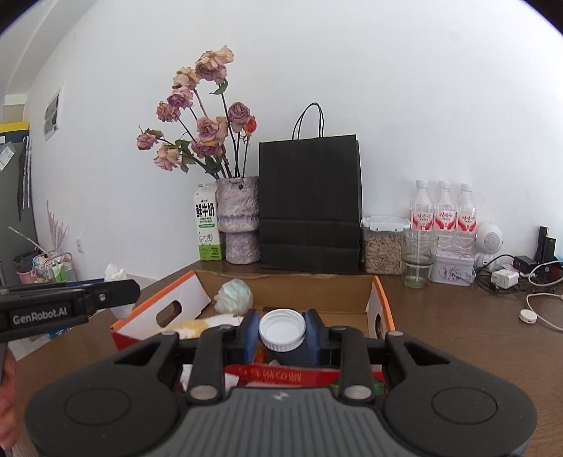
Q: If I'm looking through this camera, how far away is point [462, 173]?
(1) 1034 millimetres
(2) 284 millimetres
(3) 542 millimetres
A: (3)
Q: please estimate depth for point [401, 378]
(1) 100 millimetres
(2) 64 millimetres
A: (2)
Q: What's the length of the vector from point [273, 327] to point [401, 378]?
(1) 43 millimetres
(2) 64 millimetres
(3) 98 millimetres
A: (2)
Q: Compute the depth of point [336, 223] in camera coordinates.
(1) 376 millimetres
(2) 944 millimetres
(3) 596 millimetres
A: (3)
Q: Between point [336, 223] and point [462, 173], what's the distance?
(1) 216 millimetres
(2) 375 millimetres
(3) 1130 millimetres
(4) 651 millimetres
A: (2)
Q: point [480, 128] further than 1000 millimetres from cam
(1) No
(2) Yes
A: (1)
